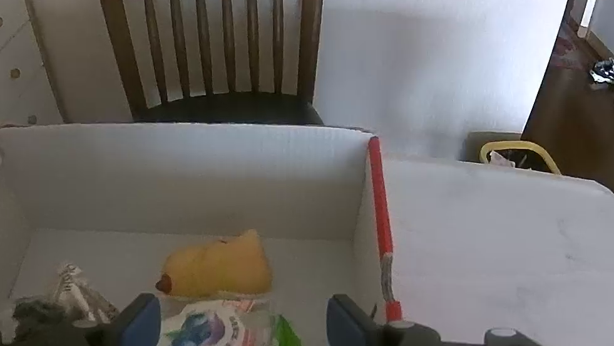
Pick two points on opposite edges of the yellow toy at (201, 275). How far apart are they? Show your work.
Actual size ≈ 7.6 cm
Opposite edges: (156, 287), (268, 259)
Apparent size = √((268 − 156)² + (287 − 259)²) = 115 px
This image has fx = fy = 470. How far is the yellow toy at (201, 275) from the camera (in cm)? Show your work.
Depth = focal length × actual size ÷ apparent size = 470 × 7.6 ÷ 115 = 31.1 cm
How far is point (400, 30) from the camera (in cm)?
97.4
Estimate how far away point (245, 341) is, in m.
0.23
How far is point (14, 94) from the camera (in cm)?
95.1
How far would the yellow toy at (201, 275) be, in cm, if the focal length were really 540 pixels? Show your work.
Depth = focal length × actual size ÷ apparent size = 540 × 7.6 ÷ 115 = 35.7 cm
